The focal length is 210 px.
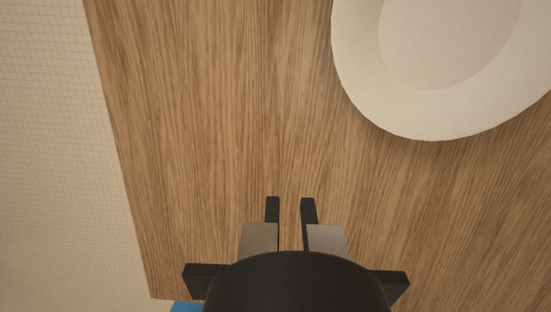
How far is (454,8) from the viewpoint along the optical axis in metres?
0.131

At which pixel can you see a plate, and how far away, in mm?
(442, 62), 142 mm

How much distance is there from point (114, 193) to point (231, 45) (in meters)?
1.475

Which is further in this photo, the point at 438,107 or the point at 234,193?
the point at 234,193

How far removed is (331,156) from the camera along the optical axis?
0.174 metres

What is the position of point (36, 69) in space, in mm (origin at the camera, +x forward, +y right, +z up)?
(1033, -1157, 417)

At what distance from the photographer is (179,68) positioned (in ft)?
0.514

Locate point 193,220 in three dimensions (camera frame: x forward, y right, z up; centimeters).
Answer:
(20.5, -7.9, -6.2)

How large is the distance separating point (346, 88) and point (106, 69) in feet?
0.575

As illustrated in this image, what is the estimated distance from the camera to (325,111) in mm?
161

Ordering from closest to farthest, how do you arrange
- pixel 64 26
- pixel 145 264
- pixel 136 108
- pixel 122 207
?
pixel 136 108, pixel 145 264, pixel 64 26, pixel 122 207

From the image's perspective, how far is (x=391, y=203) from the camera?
0.609 ft

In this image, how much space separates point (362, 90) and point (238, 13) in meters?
0.096

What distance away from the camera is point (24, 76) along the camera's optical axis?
41.27 inches

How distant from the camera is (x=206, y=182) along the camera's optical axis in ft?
0.622

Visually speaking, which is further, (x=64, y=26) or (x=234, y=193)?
(x=64, y=26)

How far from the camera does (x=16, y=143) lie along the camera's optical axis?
1.184 meters

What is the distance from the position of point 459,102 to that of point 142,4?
0.734 feet
